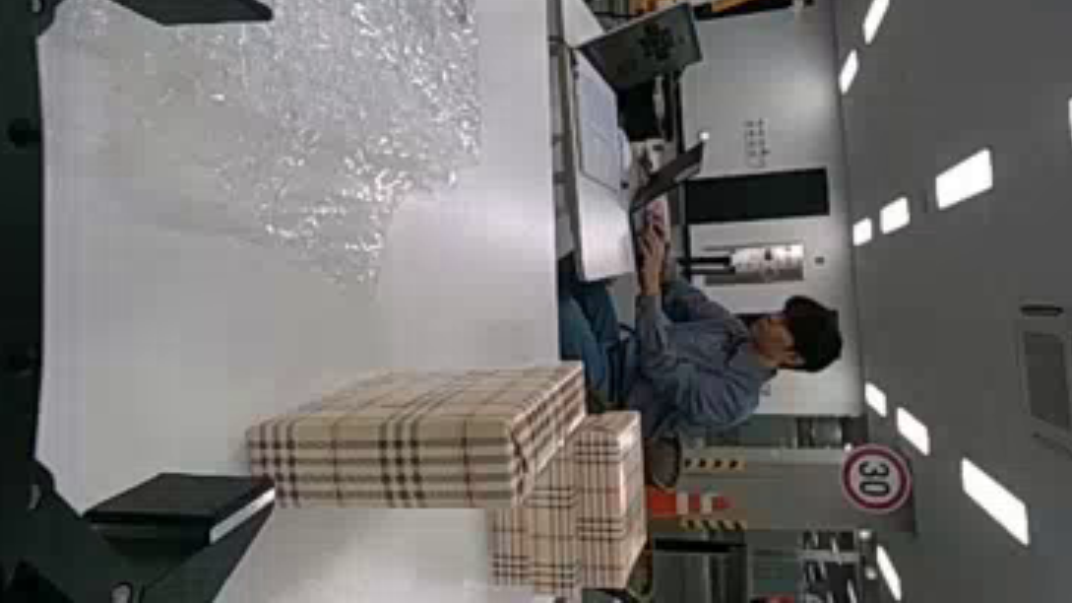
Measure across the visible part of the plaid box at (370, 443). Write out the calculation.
Real size ≈ 12.1 cm
Opposite edges: (249, 450), (570, 434)
Size in pixels = sqrt((570 - 249)^2 + (450 - 434)^2) = 321 px
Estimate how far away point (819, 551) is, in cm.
726.2
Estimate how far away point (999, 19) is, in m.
3.96
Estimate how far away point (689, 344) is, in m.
1.94
